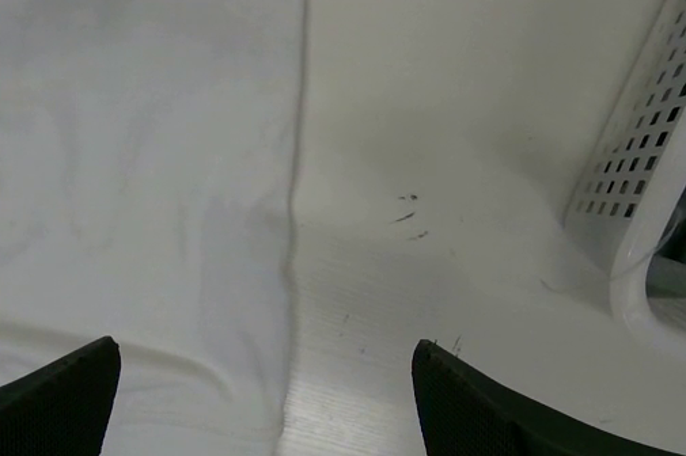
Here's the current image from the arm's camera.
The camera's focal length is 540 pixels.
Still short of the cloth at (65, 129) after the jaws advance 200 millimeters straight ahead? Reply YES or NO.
NO
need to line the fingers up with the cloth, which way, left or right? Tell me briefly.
That's left.
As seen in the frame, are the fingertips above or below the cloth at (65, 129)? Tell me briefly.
The fingertips appear below the cloth at (65, 129) in the frame.
